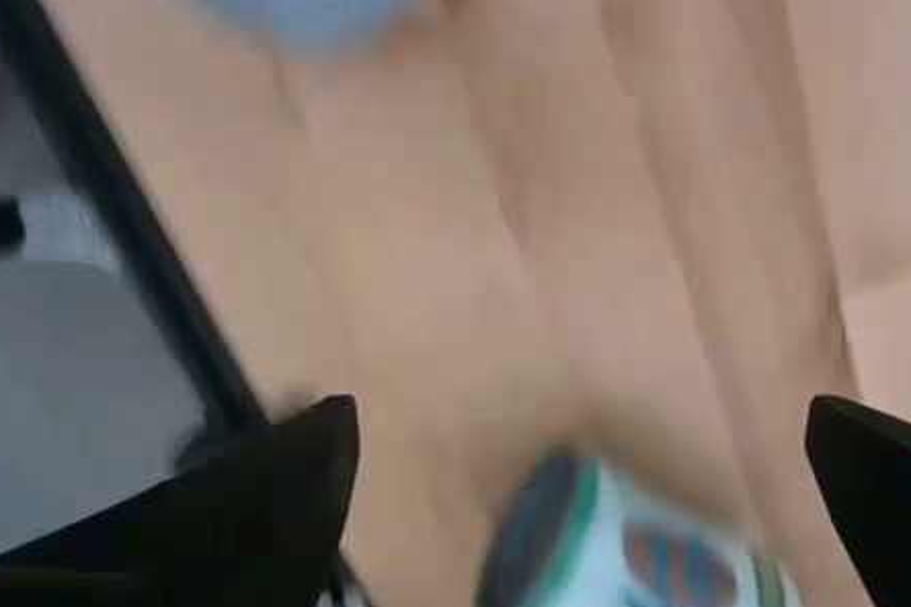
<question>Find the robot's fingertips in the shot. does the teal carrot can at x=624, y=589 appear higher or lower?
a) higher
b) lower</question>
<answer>b)</answer>
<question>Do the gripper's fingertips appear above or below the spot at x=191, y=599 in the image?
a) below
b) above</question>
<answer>b)</answer>
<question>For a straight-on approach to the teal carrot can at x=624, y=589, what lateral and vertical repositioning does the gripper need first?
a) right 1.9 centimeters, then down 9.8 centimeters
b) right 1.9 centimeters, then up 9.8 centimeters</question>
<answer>a)</answer>
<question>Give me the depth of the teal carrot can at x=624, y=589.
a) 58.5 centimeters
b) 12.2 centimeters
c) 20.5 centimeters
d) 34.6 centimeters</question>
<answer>c)</answer>
